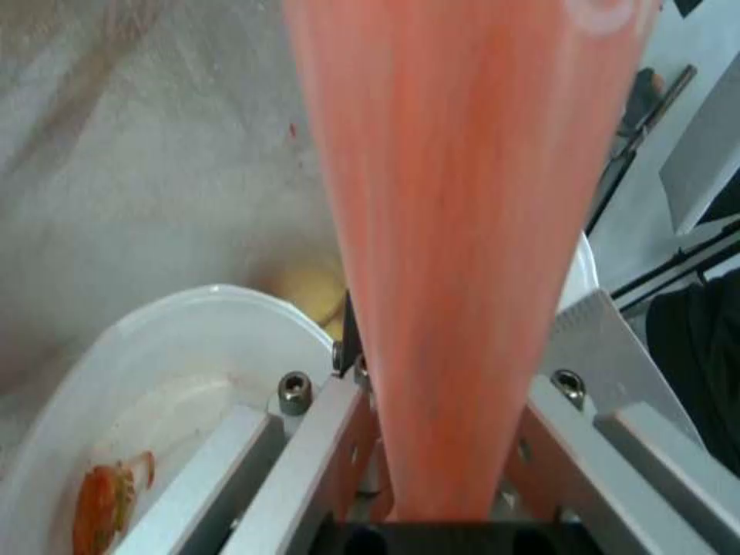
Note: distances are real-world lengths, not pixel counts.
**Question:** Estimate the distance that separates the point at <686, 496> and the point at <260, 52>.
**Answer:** 8.4 in.

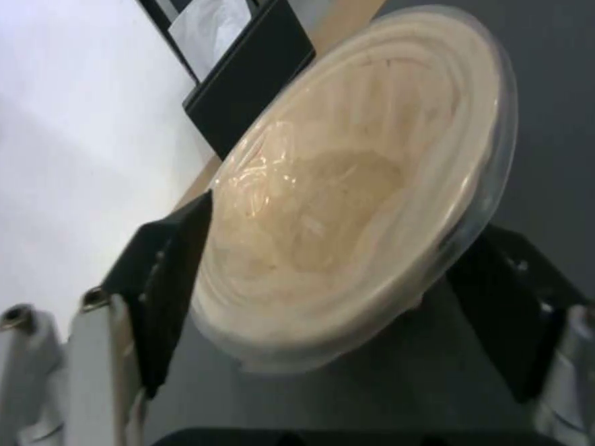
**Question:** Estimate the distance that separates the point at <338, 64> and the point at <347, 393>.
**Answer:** 5.6 in.

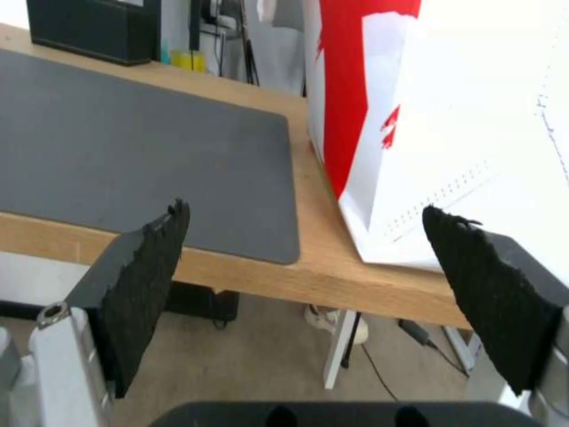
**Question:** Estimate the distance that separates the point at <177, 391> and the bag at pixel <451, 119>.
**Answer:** 40.8 in.

